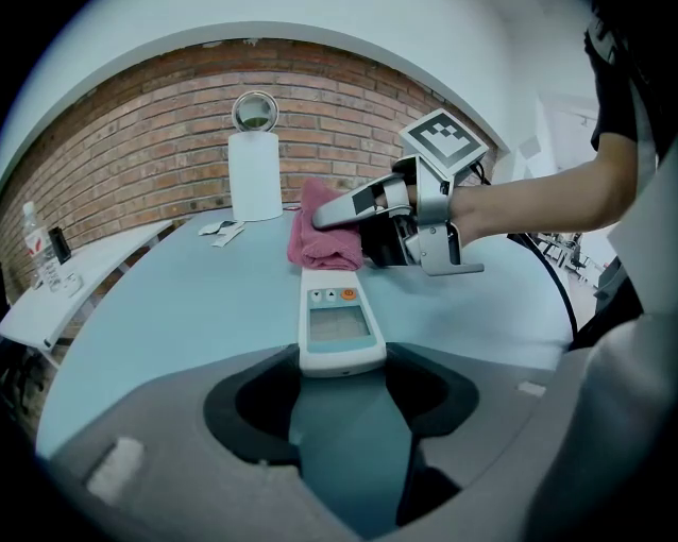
Which of these is closer to the viewer: the spot at (308, 278) or the spot at (394, 147)?

the spot at (308, 278)

Which of these is closer to the viewer: the spot at (295, 247) or the spot at (412, 207)?

the spot at (412, 207)

Which of these is closer to the viewer: the spot at (469, 265) or the spot at (480, 289)?

the spot at (469, 265)

Distance from the spot at (480, 289) to the spot at (308, 278)?

222mm

Judging from the image, how far is the spot at (469, 265) from the spot at (412, 207)?

76mm

Tell me if the spot at (252, 132) is nearer to the camera than 600mm.

yes

Estimate, in the real 3D scene, the distance from the spot at (252, 132) to the spot at (394, 147).

658mm

